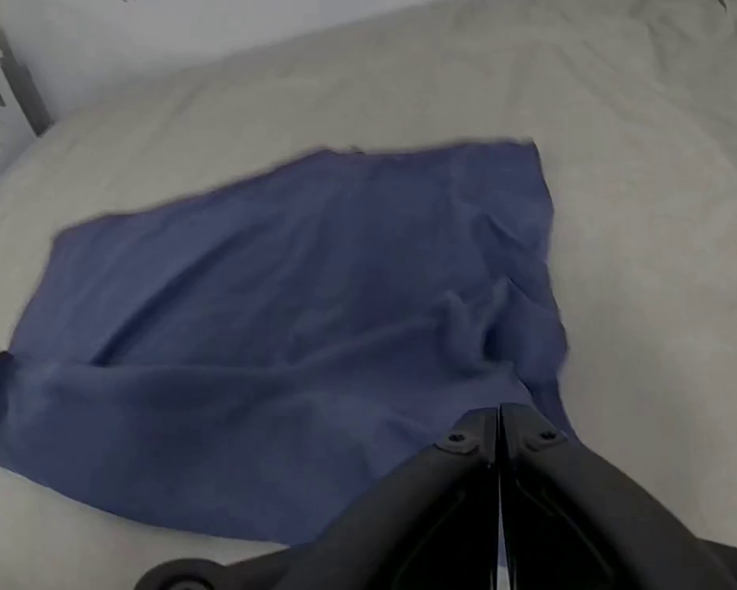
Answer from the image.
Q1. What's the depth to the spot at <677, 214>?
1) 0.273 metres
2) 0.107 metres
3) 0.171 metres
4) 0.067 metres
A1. 1)

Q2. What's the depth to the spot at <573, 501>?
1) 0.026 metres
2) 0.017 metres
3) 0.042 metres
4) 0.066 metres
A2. 4)

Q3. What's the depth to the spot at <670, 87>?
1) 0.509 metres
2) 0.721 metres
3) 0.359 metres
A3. 3)

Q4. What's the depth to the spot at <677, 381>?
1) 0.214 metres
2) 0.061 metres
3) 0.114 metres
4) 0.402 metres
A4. 1)

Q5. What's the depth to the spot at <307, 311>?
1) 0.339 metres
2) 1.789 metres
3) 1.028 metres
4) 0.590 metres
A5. 1)

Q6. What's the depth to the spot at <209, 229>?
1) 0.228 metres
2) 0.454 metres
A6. 2)

